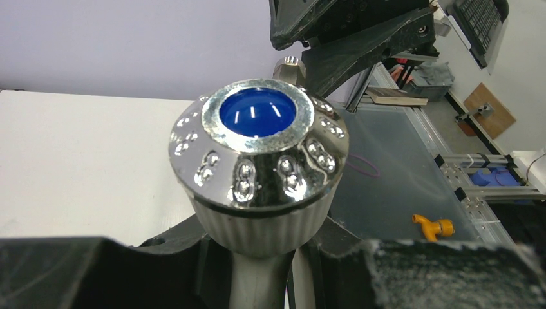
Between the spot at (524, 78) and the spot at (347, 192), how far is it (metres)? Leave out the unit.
2.214

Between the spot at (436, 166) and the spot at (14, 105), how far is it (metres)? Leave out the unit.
1.156

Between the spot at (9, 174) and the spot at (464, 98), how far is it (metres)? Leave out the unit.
3.013

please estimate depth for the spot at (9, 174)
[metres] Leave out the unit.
0.575

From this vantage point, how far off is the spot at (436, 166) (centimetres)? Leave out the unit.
82.6

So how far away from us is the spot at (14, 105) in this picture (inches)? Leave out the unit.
27.5

